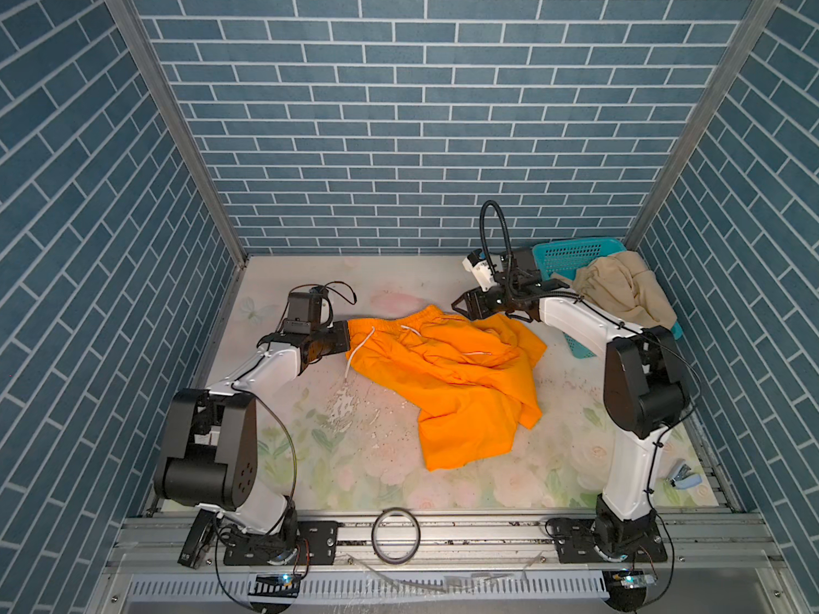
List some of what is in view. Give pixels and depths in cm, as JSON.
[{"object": "aluminium front rail", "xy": [444, 566], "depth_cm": 73.4}, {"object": "small blue white clip", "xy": [684, 478], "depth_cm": 80.9}, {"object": "coiled black cable", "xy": [410, 554], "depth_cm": 73.3}]
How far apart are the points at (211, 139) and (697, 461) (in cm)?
133.8
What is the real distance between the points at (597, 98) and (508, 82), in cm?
21.0
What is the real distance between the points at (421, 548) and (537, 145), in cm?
92.7
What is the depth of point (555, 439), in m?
0.89
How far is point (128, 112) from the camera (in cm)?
81.2
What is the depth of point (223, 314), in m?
1.17
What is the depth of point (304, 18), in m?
0.80
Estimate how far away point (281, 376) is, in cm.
61.3
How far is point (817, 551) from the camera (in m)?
0.67
